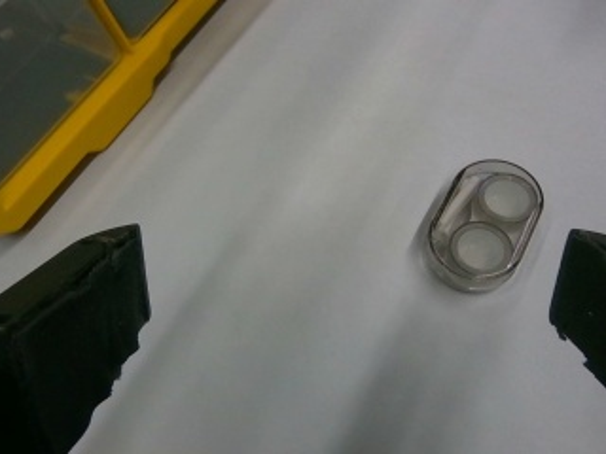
which farther pixel (177, 34) or the case at (485, 226): Pixel (177, 34).
